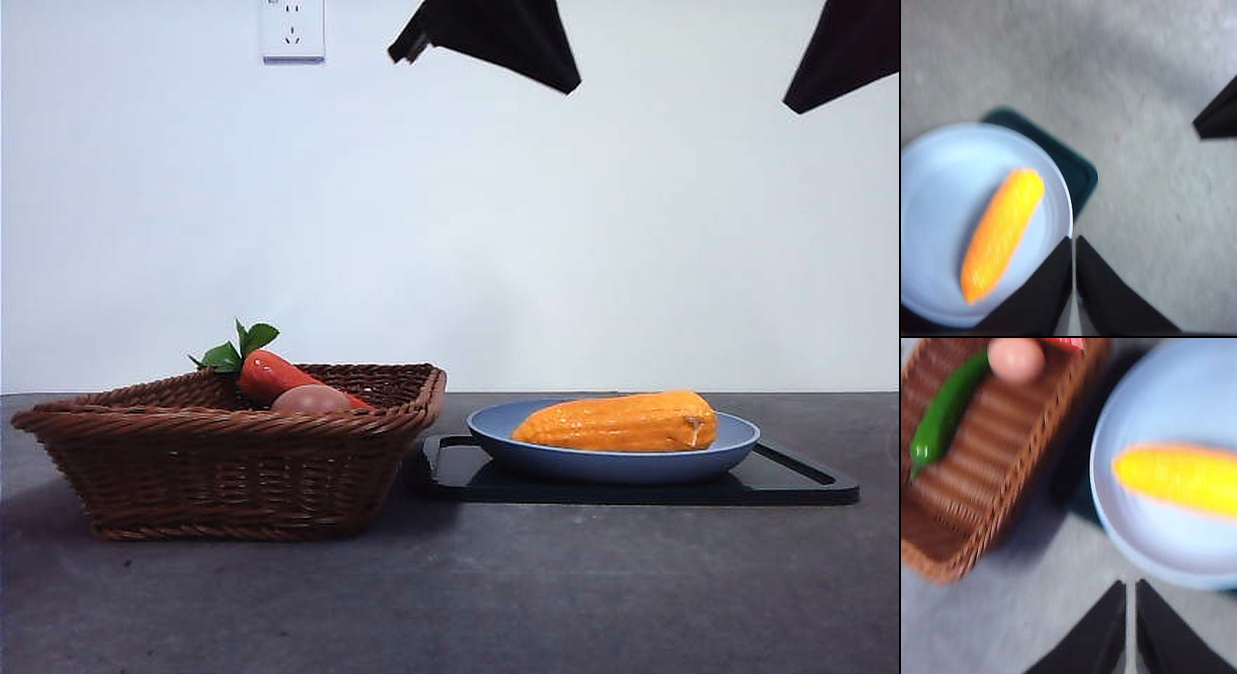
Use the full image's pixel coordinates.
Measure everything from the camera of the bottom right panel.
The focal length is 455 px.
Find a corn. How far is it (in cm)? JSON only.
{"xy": [1201, 480], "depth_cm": 31.3}
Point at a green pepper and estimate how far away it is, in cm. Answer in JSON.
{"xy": [946, 410], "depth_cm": 44.1}
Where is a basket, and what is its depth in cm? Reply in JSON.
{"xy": [999, 444], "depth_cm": 43.6}
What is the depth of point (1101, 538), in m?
0.38
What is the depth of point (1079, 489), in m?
0.40
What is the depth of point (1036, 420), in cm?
43.2
